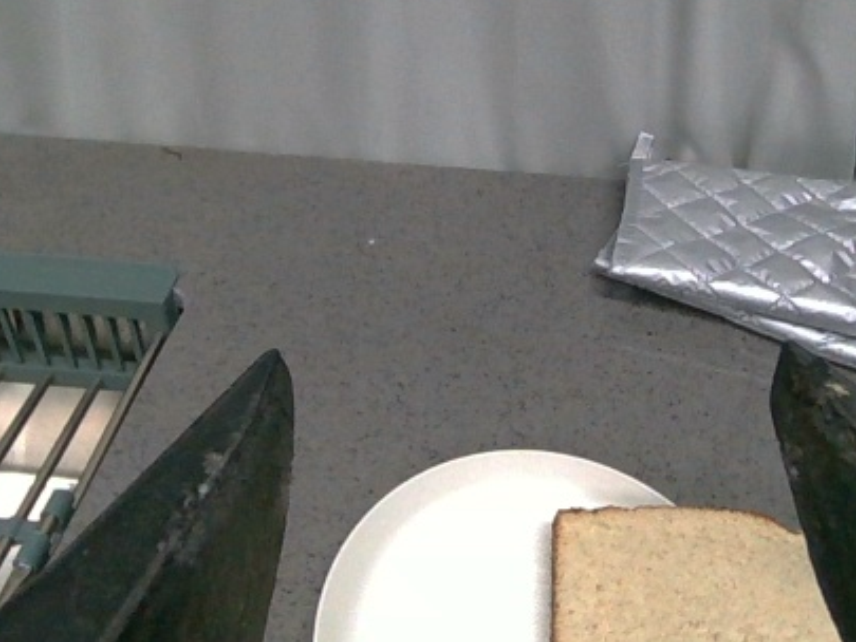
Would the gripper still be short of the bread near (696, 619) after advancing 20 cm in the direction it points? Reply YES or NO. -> NO
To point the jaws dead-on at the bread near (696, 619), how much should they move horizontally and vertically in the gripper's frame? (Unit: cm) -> right by 9.3 cm, down by 24.4 cm
